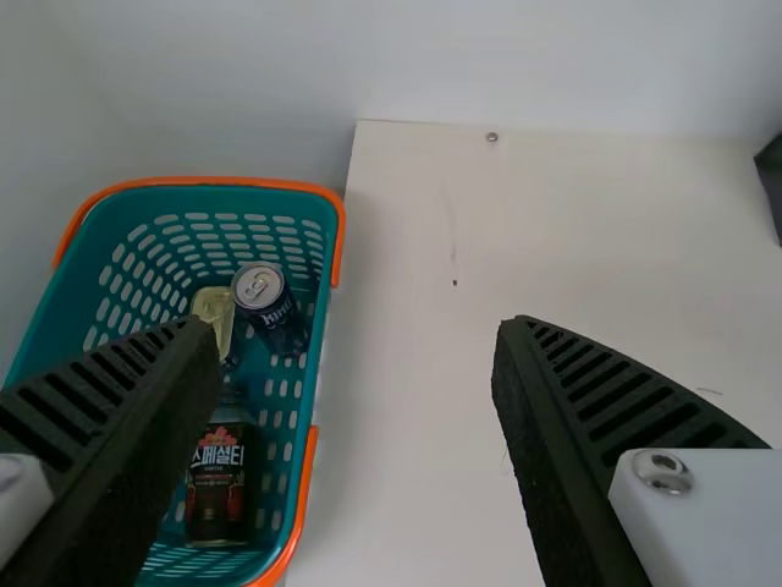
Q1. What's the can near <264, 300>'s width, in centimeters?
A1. 5.2 cm.

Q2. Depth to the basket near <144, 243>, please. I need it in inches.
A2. 21.5 in.

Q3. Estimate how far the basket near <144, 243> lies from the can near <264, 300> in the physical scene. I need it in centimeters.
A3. 18.1 cm.

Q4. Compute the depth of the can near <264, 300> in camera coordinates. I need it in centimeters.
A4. 47.8 cm.

